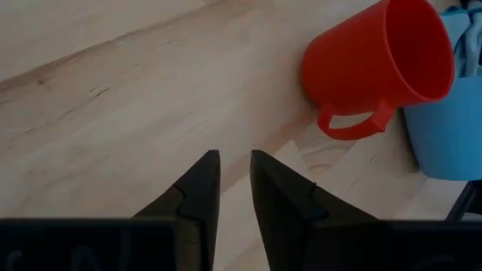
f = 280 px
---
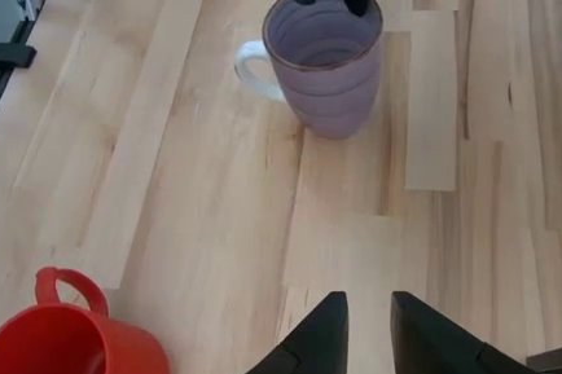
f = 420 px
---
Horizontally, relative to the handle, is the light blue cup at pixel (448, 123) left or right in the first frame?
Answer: Right
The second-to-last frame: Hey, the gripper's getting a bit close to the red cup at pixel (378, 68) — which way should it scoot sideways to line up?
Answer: Right
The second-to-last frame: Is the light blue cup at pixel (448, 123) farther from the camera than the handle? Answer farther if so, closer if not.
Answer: Farther
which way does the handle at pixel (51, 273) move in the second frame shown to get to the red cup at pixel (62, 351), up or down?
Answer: Down
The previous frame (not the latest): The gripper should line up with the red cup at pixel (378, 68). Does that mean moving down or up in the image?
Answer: Up
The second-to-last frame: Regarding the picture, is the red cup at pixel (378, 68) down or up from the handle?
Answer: Up
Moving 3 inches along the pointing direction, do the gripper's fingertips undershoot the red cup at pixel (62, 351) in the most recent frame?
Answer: Yes
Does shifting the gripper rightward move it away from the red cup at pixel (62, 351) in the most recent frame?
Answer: Yes
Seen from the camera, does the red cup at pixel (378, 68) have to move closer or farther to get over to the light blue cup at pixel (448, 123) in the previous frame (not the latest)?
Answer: Farther
